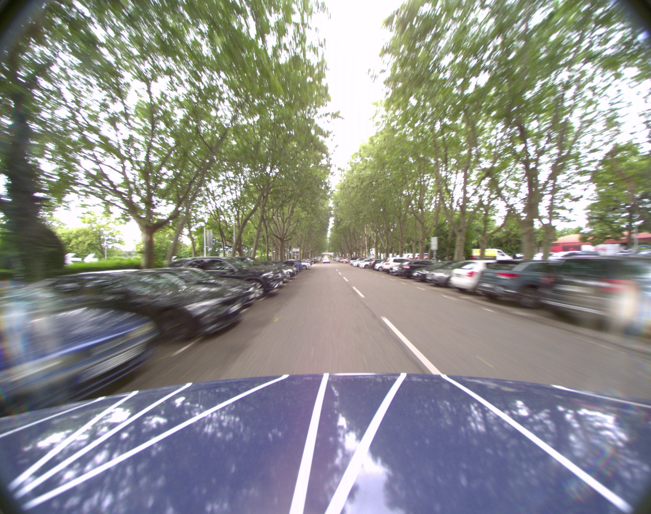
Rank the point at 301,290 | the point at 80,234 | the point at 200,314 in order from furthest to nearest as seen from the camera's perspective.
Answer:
the point at 80,234
the point at 301,290
the point at 200,314

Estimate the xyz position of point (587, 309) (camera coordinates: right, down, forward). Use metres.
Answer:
(5.57, 1.06, 4.89)

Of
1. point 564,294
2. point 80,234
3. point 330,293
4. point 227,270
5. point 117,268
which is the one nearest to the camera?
point 564,294

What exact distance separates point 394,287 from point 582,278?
7635 mm

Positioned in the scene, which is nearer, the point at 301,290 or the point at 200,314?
the point at 200,314

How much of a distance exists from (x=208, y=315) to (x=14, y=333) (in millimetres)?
2293

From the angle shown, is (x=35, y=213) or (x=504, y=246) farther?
(x=504, y=246)

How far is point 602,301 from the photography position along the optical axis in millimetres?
4807

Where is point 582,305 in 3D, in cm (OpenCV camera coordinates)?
(568, 102, 507)

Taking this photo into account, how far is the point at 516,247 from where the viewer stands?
44.9 meters

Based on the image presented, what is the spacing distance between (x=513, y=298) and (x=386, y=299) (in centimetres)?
394

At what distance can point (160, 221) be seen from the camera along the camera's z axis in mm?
22859

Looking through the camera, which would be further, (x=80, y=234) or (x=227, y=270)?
(x=80, y=234)

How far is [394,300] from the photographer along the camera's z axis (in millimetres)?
8799

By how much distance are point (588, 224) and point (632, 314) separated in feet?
131

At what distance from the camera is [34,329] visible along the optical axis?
283cm

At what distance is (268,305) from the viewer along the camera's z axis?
8.37 meters

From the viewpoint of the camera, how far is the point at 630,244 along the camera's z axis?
29.1 metres

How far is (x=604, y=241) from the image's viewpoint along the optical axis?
31.6 m

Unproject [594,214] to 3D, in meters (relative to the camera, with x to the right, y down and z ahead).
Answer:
(34.84, -5.83, 29.75)

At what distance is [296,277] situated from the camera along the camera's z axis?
19.8 metres

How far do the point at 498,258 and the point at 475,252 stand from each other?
3268mm

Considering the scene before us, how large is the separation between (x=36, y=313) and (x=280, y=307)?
549cm
